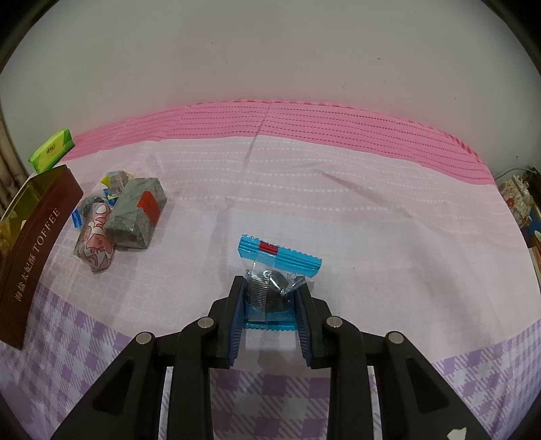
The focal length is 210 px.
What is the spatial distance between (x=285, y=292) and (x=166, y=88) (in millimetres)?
439

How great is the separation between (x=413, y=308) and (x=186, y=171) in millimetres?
240

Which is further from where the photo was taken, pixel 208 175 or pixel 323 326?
pixel 208 175

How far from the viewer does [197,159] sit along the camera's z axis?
0.22m

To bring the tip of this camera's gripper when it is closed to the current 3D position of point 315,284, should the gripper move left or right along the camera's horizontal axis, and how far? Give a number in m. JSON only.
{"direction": "right", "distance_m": 0.028}

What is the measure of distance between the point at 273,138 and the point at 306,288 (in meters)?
0.20

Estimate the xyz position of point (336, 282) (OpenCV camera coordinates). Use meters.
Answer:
(0.044, 0.034, 0.128)

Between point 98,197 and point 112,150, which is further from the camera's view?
point 112,150

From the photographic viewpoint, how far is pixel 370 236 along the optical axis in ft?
0.49

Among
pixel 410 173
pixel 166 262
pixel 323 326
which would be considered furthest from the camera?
pixel 410 173

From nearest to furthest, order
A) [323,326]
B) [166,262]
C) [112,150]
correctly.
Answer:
[323,326], [166,262], [112,150]

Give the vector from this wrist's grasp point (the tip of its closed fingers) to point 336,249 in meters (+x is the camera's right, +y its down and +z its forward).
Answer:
(0.047, -0.022, 0.014)

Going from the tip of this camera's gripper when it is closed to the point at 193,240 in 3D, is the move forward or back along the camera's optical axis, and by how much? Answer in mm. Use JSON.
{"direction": "forward", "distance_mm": 20}

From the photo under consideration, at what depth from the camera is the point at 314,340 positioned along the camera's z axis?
2.77 inches

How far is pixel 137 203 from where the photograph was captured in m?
0.14

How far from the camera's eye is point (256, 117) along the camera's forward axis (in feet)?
0.94

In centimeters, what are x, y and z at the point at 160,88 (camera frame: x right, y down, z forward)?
(-22.4, -29.1, 31.2)

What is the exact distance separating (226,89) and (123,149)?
0.21 metres

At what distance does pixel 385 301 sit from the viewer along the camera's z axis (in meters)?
0.12

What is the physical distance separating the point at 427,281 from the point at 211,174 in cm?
21.7

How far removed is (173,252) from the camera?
0.470 ft

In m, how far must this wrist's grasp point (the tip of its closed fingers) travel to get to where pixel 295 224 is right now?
0.05

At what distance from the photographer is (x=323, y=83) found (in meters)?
0.29

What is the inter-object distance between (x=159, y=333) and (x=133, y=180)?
13.5 centimetres

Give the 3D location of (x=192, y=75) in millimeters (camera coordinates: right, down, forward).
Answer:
(-144, -293, 297)

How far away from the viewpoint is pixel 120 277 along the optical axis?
128mm

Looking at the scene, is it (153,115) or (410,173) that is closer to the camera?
(410,173)
